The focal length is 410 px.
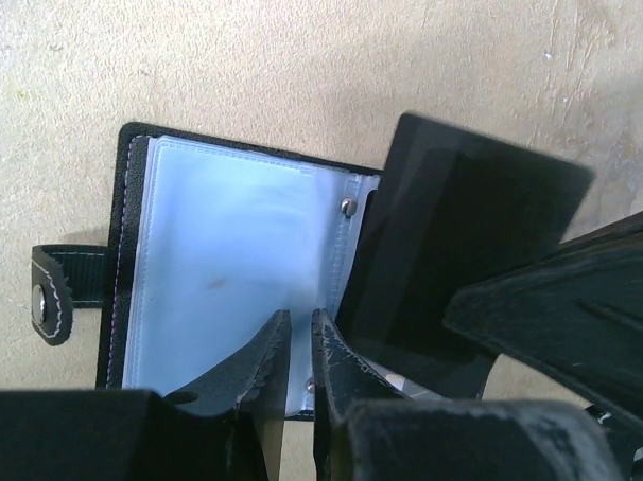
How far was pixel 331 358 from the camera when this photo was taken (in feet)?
0.313

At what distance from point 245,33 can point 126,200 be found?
0.066 m

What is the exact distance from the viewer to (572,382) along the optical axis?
0.352 feet

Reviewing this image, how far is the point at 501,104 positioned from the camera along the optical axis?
166 mm

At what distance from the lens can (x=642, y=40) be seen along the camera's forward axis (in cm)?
17.9

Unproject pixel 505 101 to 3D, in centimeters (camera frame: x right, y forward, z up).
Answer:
(7.4, 16.6, 5.6)

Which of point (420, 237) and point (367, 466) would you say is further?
point (420, 237)

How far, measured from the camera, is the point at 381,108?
0.502 feet

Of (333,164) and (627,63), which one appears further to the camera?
(627,63)

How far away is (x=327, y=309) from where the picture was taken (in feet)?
0.504

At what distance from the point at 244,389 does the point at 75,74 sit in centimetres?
11.0

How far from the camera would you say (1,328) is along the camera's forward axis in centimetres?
13.2

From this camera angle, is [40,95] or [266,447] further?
[40,95]

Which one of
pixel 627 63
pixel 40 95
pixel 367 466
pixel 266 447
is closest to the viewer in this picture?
pixel 367 466

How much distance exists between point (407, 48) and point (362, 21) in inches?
0.77

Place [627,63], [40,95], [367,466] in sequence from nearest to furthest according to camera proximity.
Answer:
[367,466] < [40,95] < [627,63]

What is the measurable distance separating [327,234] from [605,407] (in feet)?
0.313

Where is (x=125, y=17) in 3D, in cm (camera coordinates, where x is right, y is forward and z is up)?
(-6.0, 12.6, 6.8)

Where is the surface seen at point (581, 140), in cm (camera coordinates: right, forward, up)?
(11.5, 18.0, 4.4)

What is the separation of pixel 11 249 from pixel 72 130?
0.042m

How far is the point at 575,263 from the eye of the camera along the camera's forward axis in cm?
10.4

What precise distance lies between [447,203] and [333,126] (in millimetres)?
50

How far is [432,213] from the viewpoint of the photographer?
0.131 meters
